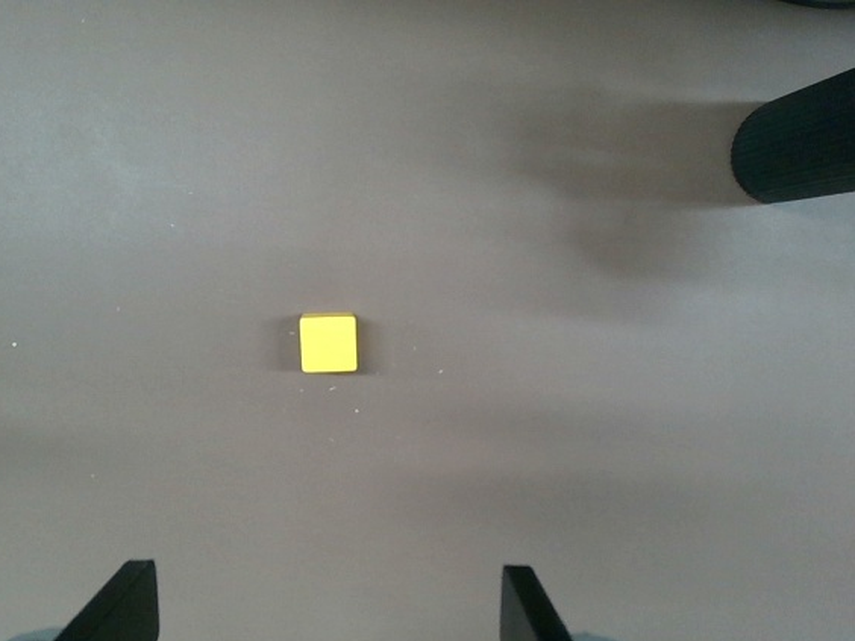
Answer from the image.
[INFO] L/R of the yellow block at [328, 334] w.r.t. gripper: Left
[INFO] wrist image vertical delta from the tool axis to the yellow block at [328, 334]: 4.6 centimetres up
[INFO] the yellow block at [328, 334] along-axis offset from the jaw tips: 37.3 centimetres
